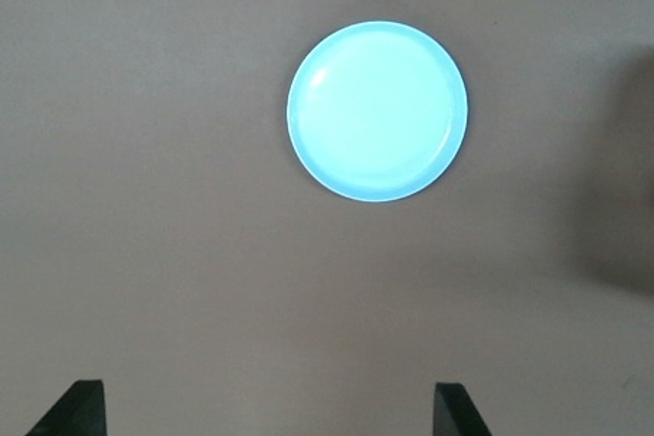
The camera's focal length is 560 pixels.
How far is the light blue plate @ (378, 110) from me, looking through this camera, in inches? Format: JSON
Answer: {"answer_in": 23.2}
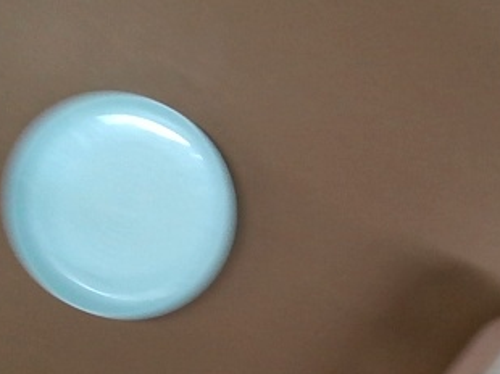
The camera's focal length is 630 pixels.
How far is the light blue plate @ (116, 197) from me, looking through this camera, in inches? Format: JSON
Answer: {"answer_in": 20.7}
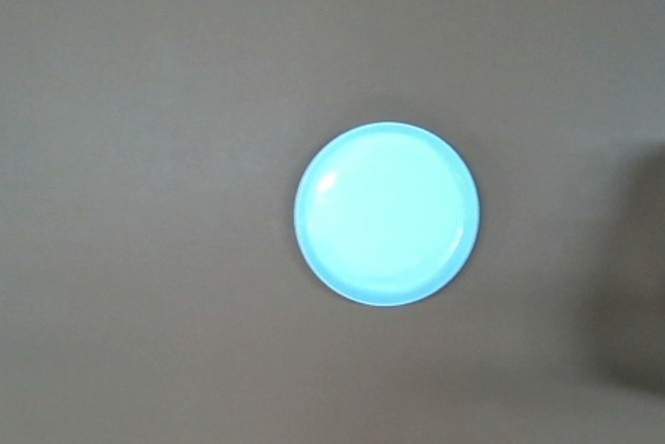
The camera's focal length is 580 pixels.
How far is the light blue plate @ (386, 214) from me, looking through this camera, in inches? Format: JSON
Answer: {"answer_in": 23.5}
